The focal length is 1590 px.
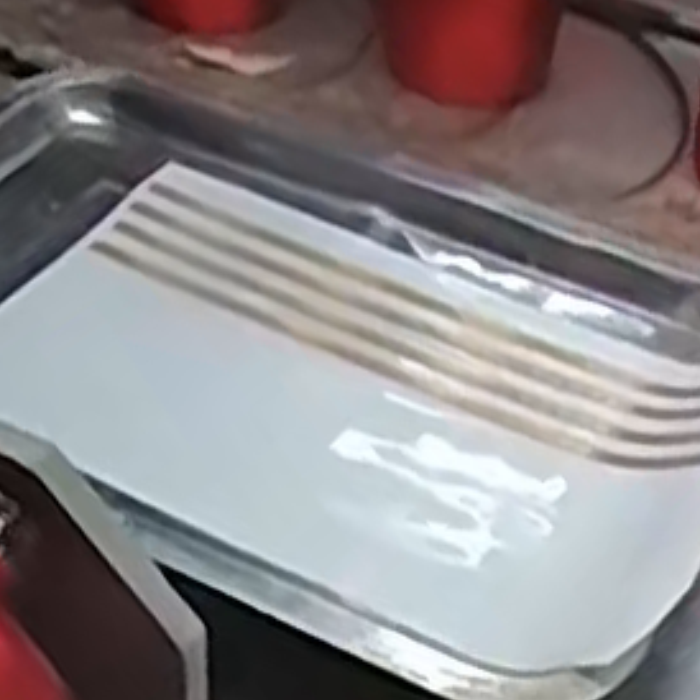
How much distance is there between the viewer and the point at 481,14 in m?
0.700

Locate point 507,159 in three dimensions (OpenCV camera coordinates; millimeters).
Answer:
(67, -81, 674)

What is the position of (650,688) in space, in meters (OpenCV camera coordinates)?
(0.090, 0.101, 0.473)

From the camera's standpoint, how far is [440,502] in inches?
18.39

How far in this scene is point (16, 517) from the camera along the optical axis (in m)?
0.361

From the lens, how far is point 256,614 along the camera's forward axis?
415mm

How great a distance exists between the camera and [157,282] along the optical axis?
546mm

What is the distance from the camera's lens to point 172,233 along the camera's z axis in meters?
0.578

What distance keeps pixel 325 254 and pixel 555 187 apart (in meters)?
0.138

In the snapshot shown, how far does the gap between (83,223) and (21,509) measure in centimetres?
22.9

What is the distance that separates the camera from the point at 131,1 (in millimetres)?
804

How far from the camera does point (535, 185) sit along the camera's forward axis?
66.5cm

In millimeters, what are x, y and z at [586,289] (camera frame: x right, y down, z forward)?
(83, -21, 554)

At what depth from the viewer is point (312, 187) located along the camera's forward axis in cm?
59.4
